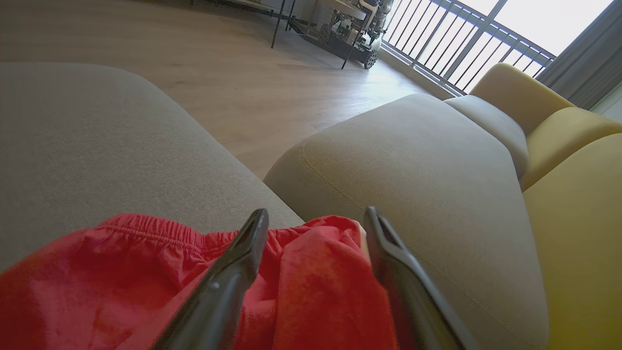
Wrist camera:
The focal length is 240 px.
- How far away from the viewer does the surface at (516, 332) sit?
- 34.6 cm
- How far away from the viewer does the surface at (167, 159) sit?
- 27.2 cm
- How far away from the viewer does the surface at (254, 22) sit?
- 207.4 cm
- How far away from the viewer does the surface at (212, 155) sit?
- 31.3 cm
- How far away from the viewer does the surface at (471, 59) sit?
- 253.6 cm
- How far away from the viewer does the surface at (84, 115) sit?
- 27.0 cm
